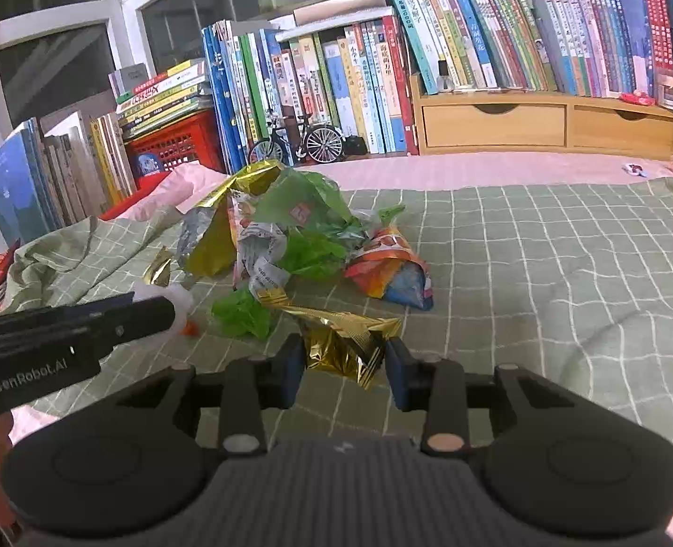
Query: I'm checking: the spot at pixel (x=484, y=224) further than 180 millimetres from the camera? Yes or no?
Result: Yes.
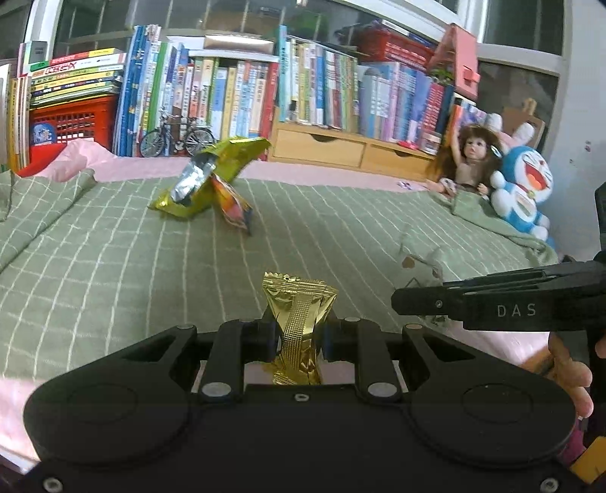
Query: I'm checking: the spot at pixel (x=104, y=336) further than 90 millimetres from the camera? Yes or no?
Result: Yes.
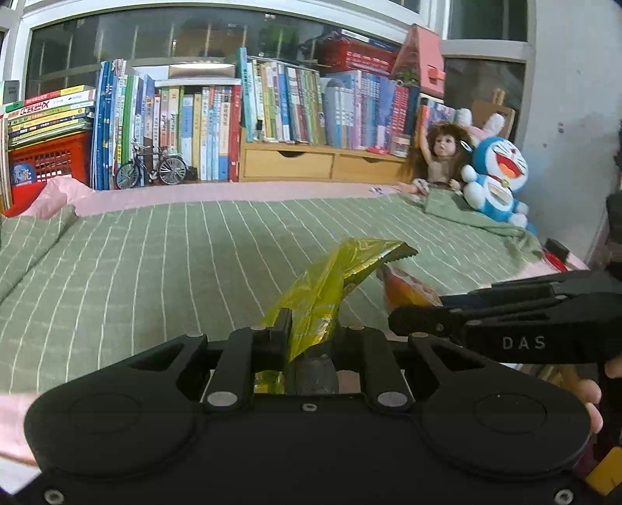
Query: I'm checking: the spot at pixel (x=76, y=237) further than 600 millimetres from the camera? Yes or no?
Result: No.
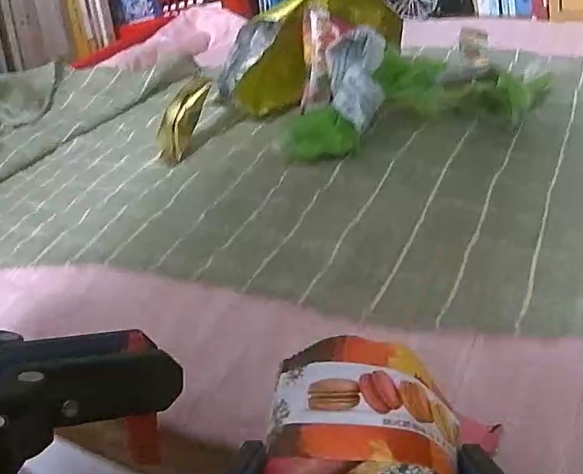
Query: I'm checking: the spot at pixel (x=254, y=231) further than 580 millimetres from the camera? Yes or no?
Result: No.
